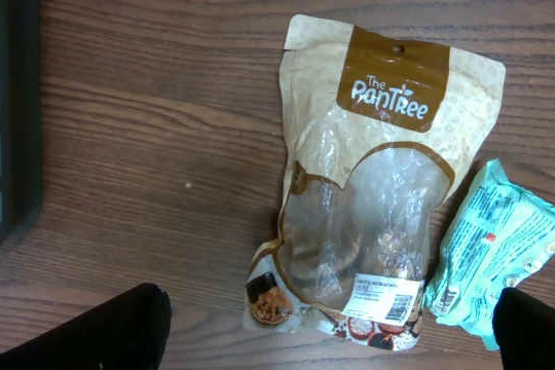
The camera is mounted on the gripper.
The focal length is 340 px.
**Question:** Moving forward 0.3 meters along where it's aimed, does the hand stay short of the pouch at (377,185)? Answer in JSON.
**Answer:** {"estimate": false}

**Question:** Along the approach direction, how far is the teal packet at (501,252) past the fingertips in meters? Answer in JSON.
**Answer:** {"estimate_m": 0.116}

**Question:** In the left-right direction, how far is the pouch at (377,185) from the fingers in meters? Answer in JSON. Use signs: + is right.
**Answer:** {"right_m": 0.035}

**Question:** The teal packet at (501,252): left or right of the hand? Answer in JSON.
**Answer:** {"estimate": "right"}

